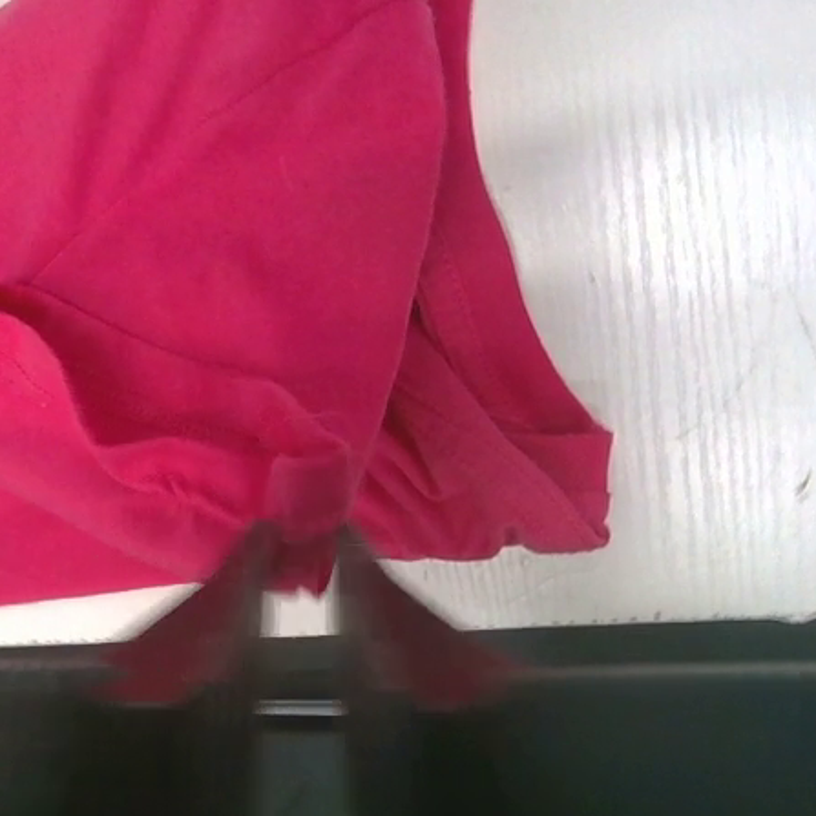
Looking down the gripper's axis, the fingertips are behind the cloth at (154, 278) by 9.4 cm.
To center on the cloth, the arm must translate left.
